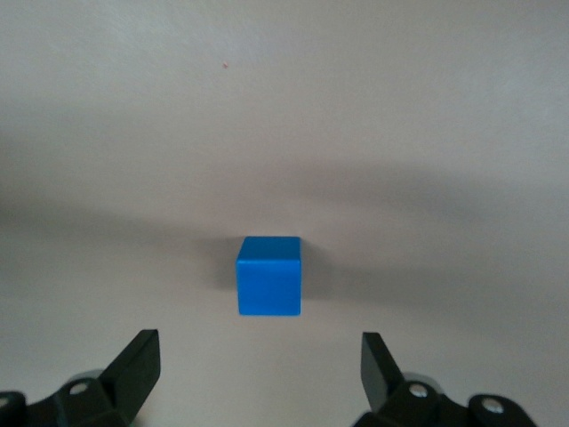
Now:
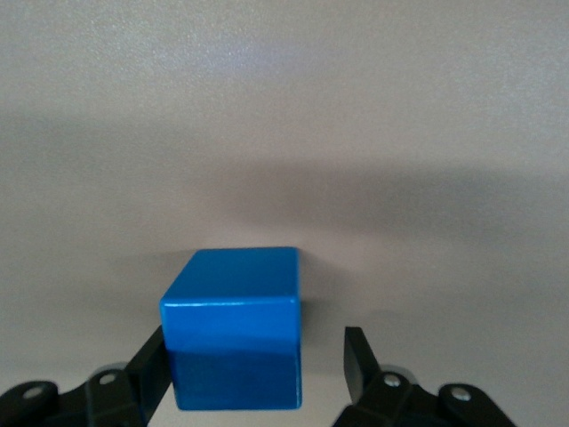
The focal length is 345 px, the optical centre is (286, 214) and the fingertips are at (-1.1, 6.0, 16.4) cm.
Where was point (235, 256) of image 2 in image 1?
[267, 240]
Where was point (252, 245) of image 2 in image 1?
[275, 235]
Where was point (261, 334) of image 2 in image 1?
[283, 277]
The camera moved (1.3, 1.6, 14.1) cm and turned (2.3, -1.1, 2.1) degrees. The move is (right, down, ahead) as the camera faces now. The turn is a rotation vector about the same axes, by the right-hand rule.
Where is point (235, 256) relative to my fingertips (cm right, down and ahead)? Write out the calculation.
Same point in image 1: (267, 240)
Lens distortion: small
With the camera's turn undone = (267, 240) rotated by (-2.3, 1.1, -2.1) degrees = (275, 255)
Parallax in x = 275 − 235 = 40 px
Pixels from centre = 275 − 286 = -11 px
Depth = (focal length × move right − pixels from centre × move ahead) / parallax = (345 × 1.3 − (-11) × 14.1) / 40 = (448.5 − (-155.1)) / 40 = 603.6 / 40 = 15.1 cm
Right of the camera = (x − centre x) × depth / focal length = (235 − 286) × 15.1 / 345 = -2.2 cm
Down from the camera = (y − centre y) × depth / focal length = (256 − 214) × 15.1 / 345 = 1.8 cm
From the fingertips = (right, down, depth) − fingertips = (-2.2, 1.8, 15.1) − (-1.1, 6.0, 16.4) = (-1.1, -4.2, -1.3) cm
Between the fingers? no
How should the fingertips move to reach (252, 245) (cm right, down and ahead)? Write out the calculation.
Same point in image 1: (275, 235)
Lens distortion: small
With the camera's turn undone = (275, 235) rotated by (-2.3, 1.1, -2.1) degrees = (283, 249)
Parallax in x = 283 − 252 = 31 px
Pixels from centre = 283 − 286 = -3 px
Depth = (focal length × move right − pixels from centre × move ahead) / parallax = (345 × 1.3 − (-3) × 14.1) / 31 = (448.5 − (-42.3)) / 31 = 490.8 / 31 = 15.8 cm
Right of the camera = (x − centre x) × depth / focal length = (252 − 286) × 15.8 / 345 = -1.6 cm
Down from the camera = (y − centre y) × depth / focal length = (245 − 214) × 15.8 / 345 = 1.4 cm
From the fingertips = (right, down, depth) − fingertips = (-1.6, 1.4, 15.8) − (-1.1, 6.0, 16.4) = (-0.5, -4.6, -0.6) cm
Between the fingers? no
